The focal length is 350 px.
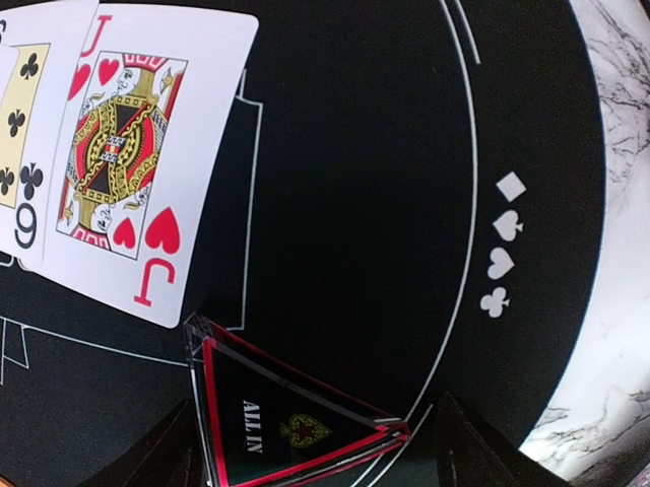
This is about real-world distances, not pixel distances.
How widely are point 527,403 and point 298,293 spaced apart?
86 mm

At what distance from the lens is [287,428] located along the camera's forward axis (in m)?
0.088

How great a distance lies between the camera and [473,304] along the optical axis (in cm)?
8.9

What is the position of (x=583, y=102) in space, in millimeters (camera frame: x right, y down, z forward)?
(84, -43, 82)

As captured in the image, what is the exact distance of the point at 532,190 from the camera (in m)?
0.085

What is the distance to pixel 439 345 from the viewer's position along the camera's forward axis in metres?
0.091

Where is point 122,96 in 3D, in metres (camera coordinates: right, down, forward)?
(-0.054, -0.040, 0.082)

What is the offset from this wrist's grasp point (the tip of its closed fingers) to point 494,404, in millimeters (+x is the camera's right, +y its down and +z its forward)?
(56, 0, 0)

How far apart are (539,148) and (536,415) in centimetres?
8.9

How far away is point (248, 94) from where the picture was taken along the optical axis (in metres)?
0.082

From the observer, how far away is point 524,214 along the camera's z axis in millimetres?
86

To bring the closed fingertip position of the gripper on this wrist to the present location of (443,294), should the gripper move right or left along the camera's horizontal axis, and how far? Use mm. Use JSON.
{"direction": "right", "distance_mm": 33}

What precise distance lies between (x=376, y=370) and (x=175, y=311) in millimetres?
58

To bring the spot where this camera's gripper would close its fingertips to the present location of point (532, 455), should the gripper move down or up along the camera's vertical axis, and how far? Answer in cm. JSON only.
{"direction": "down", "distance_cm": 3.1}

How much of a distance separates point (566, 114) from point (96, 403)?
178 millimetres

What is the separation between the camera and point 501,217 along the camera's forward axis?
0.086 metres

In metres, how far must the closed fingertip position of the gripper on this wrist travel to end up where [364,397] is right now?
0.014

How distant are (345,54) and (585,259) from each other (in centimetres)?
9.5

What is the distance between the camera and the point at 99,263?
88 mm

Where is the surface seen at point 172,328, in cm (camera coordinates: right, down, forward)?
(-4.0, 2.4, 9.0)

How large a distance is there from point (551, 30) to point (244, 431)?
0.504 ft

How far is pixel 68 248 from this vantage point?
87mm
